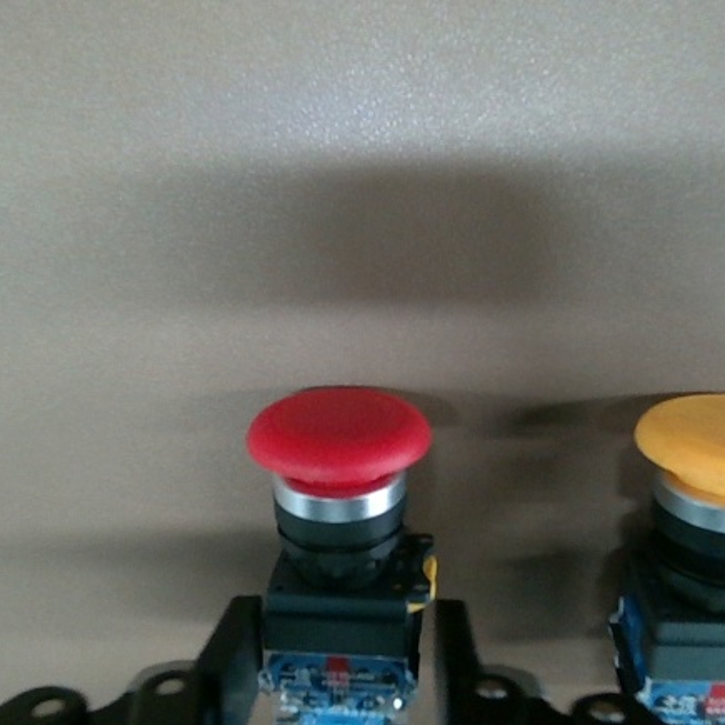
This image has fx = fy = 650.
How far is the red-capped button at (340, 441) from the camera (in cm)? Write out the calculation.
Physical size ≈ 3.8 cm
Edge pixels: (247, 441), (430, 441)
Apparent size = 430 - 247 = 183 px
Depth = focal length * physical size / apparent size = 650 * 3.8 / 183 = 13.5 cm
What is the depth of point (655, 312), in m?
0.143
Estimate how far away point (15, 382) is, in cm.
16.2
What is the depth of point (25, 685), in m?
0.194
